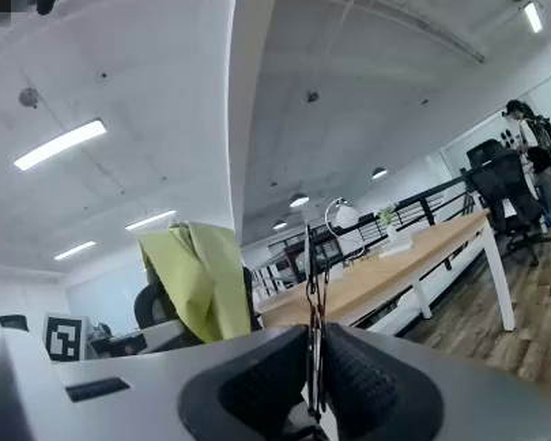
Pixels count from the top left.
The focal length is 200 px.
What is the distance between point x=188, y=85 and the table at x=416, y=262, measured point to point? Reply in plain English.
About 3.15 metres, straight-line.

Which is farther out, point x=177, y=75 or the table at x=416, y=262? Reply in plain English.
I think point x=177, y=75.

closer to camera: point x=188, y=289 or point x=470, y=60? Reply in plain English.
Point x=188, y=289 is nearer.

